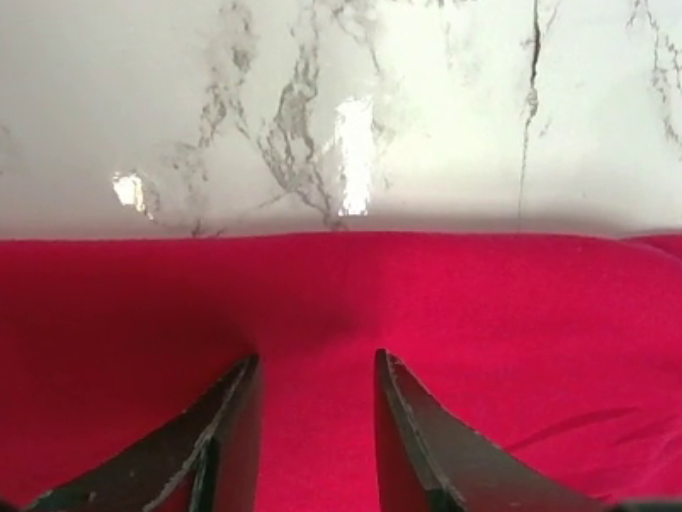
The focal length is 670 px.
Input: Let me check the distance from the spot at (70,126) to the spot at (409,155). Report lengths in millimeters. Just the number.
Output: 78
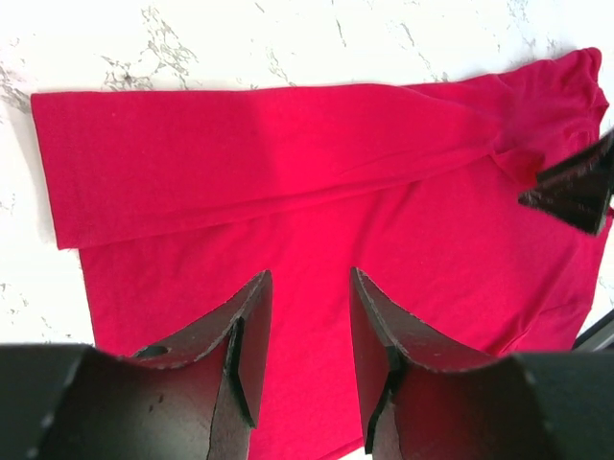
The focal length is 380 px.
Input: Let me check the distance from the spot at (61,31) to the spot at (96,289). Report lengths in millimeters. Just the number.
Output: 173
